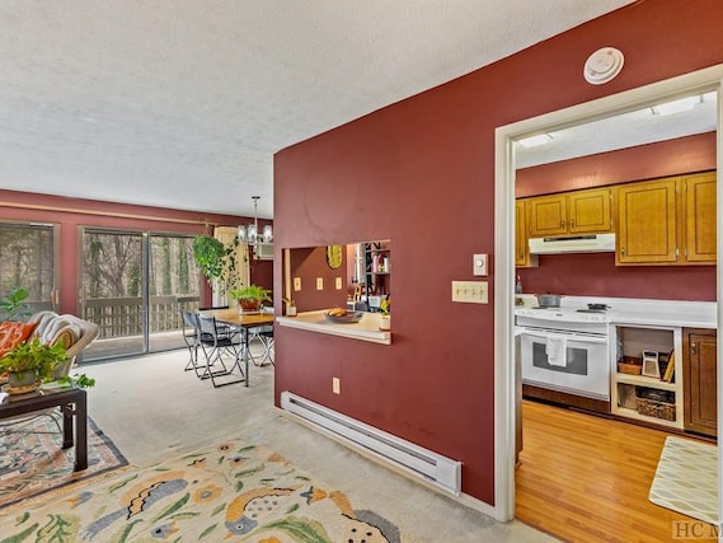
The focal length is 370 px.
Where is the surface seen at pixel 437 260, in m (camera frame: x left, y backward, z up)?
(-0.47, -2.33, 0.07)

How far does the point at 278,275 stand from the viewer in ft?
11.7

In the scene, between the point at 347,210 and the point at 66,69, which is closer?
the point at 66,69

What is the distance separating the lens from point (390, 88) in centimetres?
234

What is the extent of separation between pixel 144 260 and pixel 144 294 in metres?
0.57

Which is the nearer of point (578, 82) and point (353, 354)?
point (578, 82)

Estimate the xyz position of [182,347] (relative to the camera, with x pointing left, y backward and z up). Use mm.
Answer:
(3141, -6440, -1333)

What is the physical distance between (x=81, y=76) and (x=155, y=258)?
4698 millimetres

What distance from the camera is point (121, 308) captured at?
5.96 meters

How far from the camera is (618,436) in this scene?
3.05 metres

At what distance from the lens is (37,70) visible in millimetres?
2014

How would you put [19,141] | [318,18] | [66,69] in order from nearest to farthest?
[318,18] < [66,69] < [19,141]

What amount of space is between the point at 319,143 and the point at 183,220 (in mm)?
4396

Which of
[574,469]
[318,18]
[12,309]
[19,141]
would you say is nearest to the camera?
[318,18]

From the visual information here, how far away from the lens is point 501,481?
6.69 feet

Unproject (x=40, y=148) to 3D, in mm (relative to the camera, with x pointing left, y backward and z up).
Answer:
(2871, -3242, 1099)

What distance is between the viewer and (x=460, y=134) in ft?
7.25

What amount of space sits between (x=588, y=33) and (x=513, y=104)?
405mm

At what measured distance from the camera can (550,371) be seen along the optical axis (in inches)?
146

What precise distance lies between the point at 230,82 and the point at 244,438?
2.59 meters

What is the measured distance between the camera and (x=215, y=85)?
2.25m

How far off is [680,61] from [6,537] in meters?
3.80
